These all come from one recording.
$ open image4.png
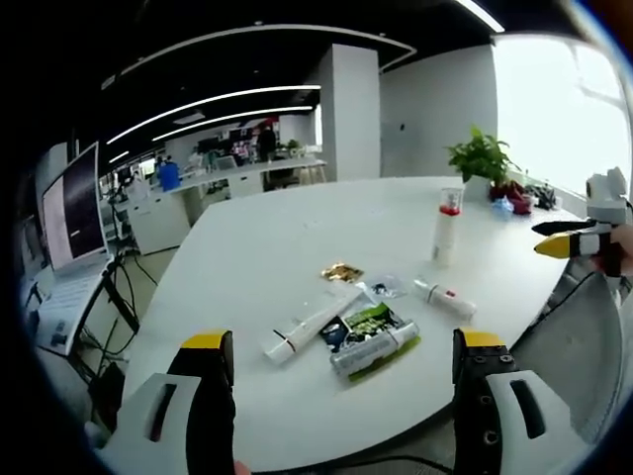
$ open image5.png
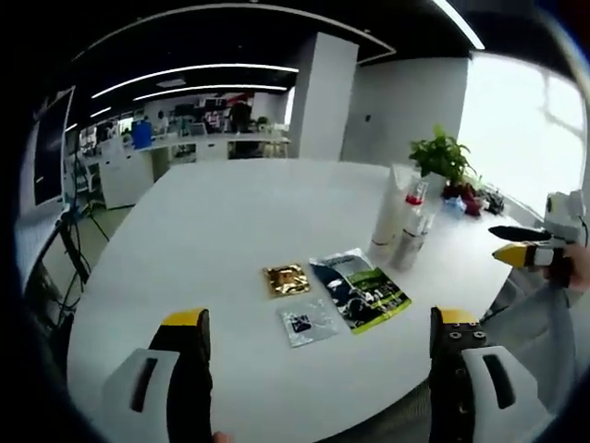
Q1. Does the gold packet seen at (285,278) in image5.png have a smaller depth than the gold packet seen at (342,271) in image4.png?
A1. yes

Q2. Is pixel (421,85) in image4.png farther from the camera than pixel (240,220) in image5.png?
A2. yes

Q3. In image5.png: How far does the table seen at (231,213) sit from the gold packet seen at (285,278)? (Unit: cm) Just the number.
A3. 26.0

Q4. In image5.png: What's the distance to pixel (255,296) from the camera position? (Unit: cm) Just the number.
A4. 26.6

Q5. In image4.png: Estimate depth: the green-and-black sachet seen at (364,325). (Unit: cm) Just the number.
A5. 29.5

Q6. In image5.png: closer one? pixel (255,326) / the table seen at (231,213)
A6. pixel (255,326)

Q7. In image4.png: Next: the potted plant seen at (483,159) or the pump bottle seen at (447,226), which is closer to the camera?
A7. pump bottle

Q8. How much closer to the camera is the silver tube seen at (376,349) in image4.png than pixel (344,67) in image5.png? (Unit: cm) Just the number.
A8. 194.8

